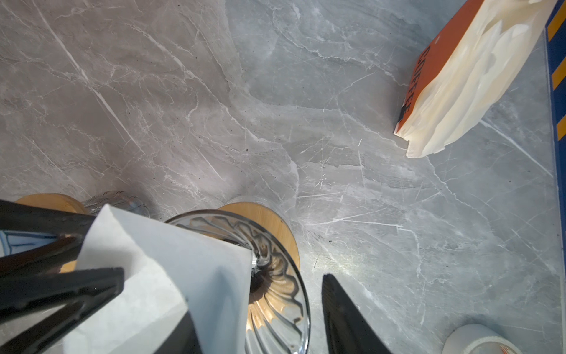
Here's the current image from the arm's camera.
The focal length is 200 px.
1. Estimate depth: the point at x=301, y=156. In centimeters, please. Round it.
Roughly 30 cm.
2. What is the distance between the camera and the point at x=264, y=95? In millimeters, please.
Approximately 308 mm.
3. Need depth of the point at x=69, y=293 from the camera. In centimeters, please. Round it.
Maybe 8 cm.
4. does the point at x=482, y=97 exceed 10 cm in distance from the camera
yep
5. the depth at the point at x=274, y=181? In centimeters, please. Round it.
Roughly 30 cm.
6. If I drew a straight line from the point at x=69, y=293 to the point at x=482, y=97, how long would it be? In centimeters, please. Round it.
Around 34 cm.
